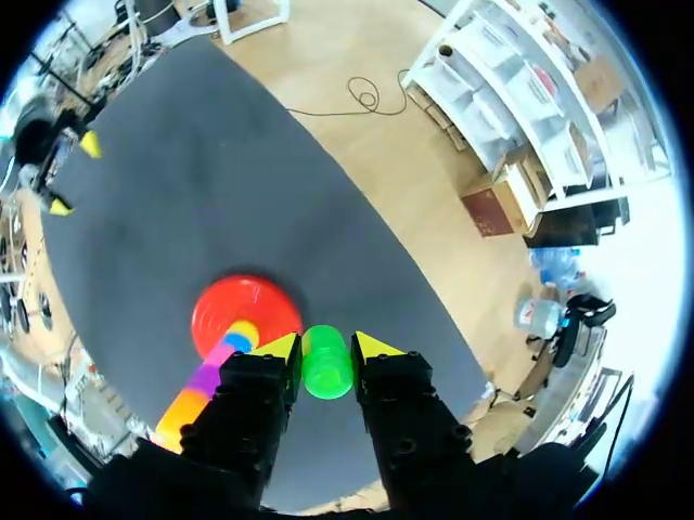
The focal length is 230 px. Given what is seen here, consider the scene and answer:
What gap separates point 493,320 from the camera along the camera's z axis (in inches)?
52.43

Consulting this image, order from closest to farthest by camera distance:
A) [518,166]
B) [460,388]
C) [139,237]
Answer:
1. [139,237]
2. [460,388]
3. [518,166]

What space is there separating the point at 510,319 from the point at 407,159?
1448 mm

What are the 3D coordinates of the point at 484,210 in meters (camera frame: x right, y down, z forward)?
(0.874, -0.250, 1.120)

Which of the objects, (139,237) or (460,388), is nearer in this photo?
(139,237)

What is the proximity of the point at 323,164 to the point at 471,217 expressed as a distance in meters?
1.277

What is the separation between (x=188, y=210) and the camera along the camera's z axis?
302 mm

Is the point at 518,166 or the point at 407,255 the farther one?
the point at 518,166

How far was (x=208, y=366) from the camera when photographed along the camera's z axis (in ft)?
0.524

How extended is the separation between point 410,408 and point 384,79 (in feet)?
5.378

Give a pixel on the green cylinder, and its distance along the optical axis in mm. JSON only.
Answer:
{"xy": [328, 362], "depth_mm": 102}

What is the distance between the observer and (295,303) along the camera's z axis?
1.091ft

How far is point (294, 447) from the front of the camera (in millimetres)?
330

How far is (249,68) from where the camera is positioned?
39.49 inches

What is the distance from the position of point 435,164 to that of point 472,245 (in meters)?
0.557

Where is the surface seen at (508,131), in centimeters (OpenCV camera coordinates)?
(103.7, -72.9, 93.0)

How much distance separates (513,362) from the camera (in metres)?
1.415

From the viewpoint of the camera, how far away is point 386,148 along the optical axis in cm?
115.5
